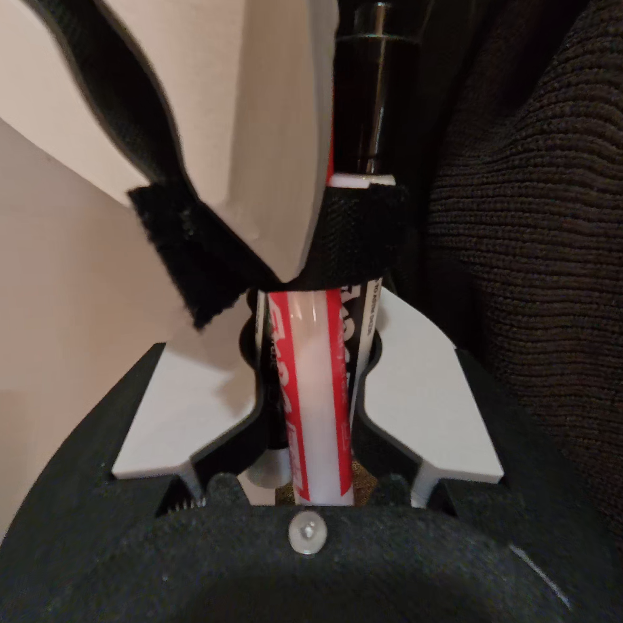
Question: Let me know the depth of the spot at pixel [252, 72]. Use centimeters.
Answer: Estimated at 3.8 cm.

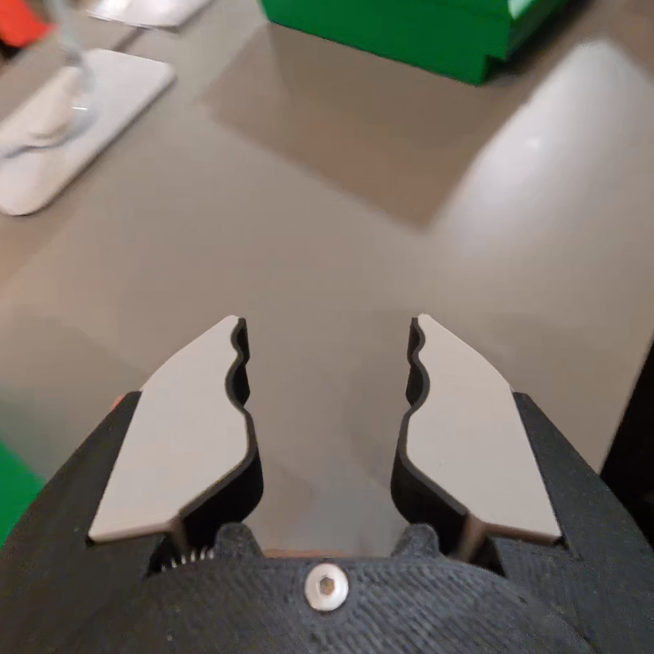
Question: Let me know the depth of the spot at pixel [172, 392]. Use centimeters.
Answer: Estimated at 9.0 cm.

